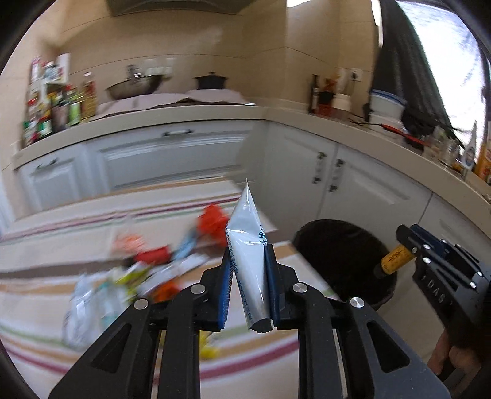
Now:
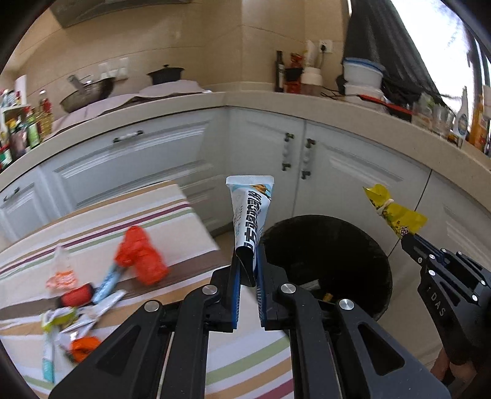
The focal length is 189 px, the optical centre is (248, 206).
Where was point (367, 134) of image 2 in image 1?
[385, 160]
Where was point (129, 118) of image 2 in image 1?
[180, 117]
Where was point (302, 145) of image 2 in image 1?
[332, 163]
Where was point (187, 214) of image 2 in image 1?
hidden
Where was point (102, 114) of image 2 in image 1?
[154, 107]
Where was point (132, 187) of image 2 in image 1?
[173, 180]
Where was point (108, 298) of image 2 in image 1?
[189, 259]
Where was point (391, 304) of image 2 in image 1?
[392, 306]
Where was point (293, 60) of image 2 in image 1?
[326, 84]
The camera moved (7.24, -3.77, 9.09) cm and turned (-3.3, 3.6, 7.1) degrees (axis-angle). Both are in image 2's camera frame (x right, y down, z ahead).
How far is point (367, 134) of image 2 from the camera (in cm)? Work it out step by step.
Same point in image 1: (385, 160)
Lens distortion: too large to triangulate
Depth by eye ≈ 30.6 cm
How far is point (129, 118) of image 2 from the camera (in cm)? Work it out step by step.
Same point in image 1: (180, 117)
Lens distortion: too large to triangulate
Depth by eye ≈ 49.9 cm
